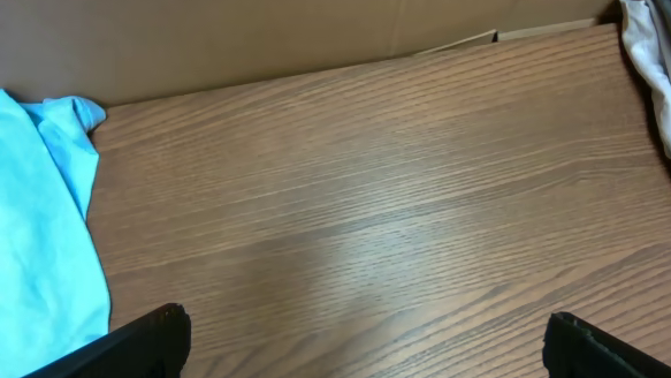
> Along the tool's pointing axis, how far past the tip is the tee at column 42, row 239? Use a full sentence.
Only counting the approach direction, the tee at column 42, row 239 is forward of the fingertip plane by 19.6 cm.
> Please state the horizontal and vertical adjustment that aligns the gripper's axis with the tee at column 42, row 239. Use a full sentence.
The in-plane displacement from the gripper axis to the tee at column 42, row 239 amounts to 28.1 cm left and 10.3 cm down.
